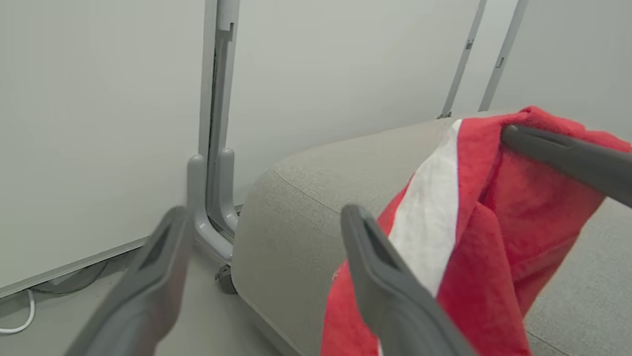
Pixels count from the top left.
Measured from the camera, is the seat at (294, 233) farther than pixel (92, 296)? no
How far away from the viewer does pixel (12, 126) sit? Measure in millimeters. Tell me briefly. The distance from the camera to pixel (12, 126) is 514 millimeters.
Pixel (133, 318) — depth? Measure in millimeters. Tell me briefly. The estimated depth of pixel (133, 318) from the camera is 67 millimeters.
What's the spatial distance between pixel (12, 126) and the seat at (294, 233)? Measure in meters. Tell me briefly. The distance from pixel (12, 126) to the seat at (294, 233) is 0.431 meters.
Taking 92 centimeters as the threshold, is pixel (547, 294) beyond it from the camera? no
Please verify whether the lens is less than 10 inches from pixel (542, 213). yes
